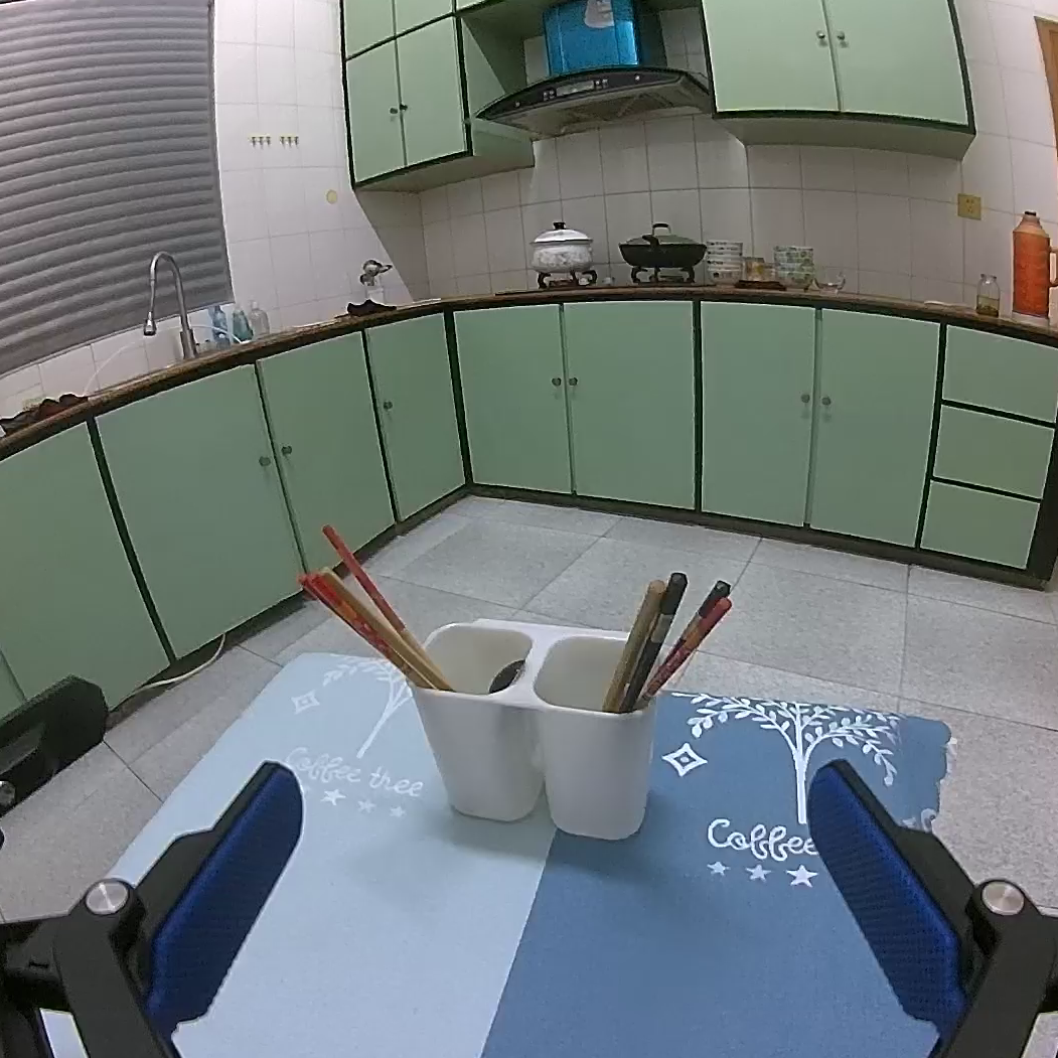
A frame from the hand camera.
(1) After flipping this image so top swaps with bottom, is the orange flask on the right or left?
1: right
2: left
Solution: 1
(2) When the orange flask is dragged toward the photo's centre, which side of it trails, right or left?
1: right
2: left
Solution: 1
